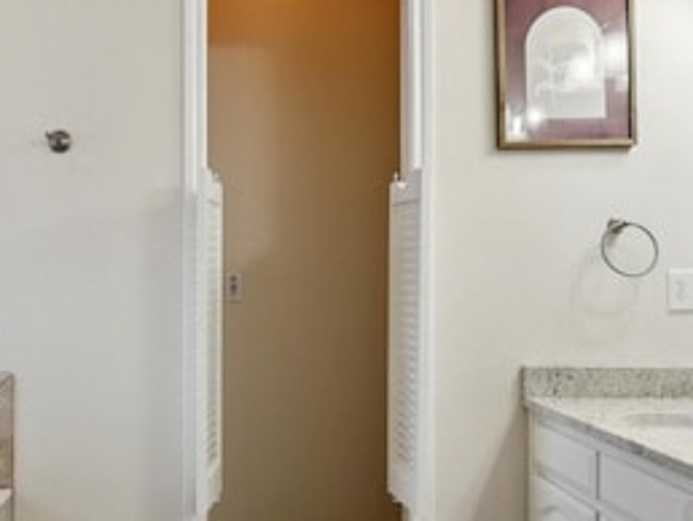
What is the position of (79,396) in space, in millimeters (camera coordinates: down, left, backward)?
(416, 821, -2576)

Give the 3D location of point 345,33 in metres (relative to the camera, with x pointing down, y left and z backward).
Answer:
(-0.94, 0.03, -3.71)

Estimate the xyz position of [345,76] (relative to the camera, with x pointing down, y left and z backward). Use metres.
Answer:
(-0.76, 0.03, -3.72)

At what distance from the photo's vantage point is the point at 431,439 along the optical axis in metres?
2.68

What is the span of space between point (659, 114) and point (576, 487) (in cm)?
116

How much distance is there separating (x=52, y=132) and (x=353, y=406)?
179 centimetres

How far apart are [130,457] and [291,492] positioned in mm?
1198

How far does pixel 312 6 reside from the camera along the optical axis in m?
3.68

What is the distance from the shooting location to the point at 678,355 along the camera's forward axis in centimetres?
282

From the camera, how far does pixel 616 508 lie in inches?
86.5

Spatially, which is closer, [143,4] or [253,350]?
[143,4]

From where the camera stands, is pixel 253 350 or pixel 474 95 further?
pixel 253 350

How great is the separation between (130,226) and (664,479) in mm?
1562

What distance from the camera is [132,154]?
2.60m

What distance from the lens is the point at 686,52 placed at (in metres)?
2.86

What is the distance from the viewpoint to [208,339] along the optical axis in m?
2.57

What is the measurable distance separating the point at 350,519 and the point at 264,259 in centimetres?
115

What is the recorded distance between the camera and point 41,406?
256cm

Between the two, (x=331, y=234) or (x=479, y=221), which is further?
(x=331, y=234)

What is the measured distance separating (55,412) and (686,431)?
68.0 inches

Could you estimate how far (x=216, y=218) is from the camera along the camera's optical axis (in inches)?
105
